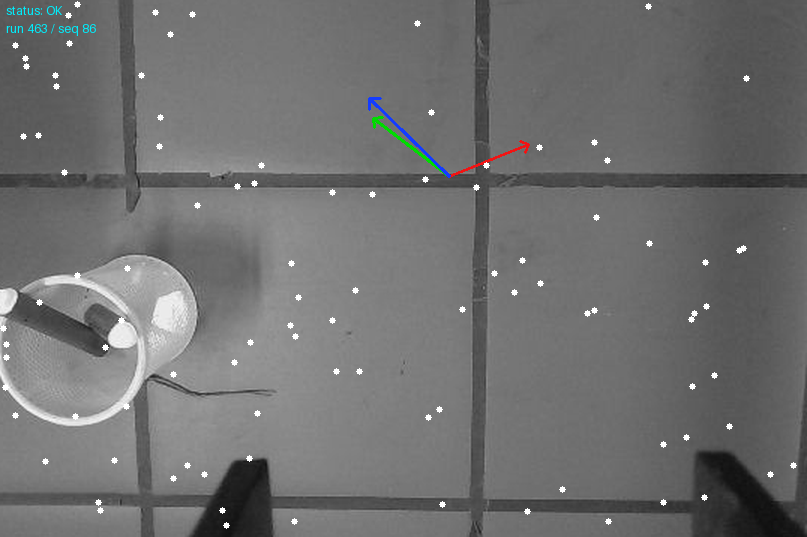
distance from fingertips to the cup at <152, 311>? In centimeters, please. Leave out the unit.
33.8

